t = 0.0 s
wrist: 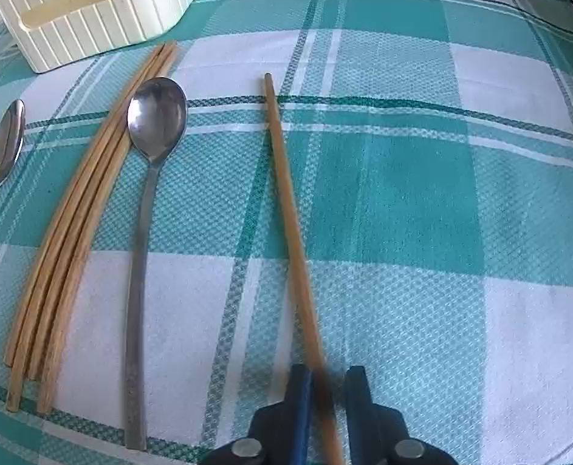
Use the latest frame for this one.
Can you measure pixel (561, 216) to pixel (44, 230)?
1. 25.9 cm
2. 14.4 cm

1

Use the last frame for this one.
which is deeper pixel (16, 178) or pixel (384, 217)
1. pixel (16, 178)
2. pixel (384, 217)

1

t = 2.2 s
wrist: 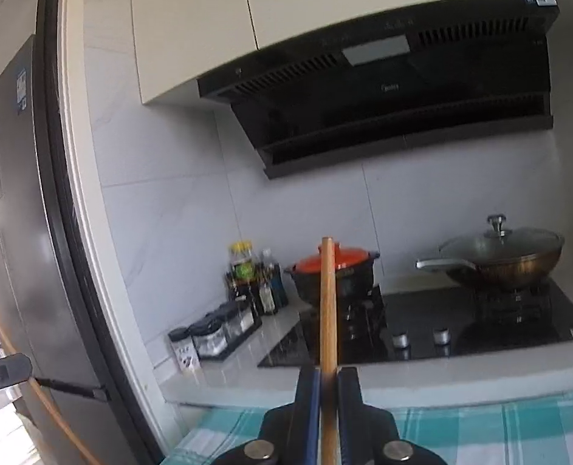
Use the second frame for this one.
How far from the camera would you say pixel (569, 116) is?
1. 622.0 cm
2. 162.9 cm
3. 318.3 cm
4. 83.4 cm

4

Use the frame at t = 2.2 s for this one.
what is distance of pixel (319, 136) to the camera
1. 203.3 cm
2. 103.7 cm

2

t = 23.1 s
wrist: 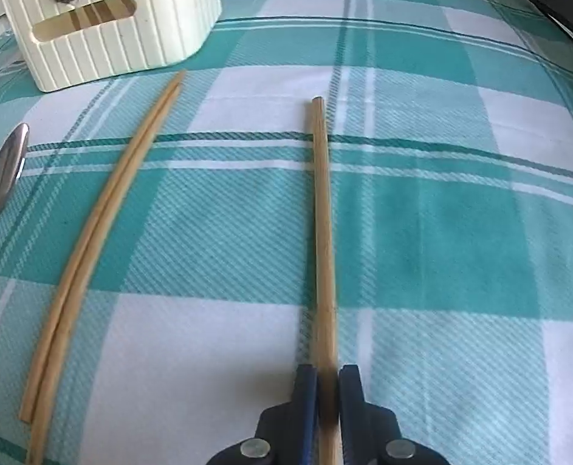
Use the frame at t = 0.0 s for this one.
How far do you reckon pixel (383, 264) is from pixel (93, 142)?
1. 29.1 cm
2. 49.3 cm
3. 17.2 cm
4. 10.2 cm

3

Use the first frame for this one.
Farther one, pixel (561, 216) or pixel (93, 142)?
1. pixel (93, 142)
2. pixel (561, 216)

1

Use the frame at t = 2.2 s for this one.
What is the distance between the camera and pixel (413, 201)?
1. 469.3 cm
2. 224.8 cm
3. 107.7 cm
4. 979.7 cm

3

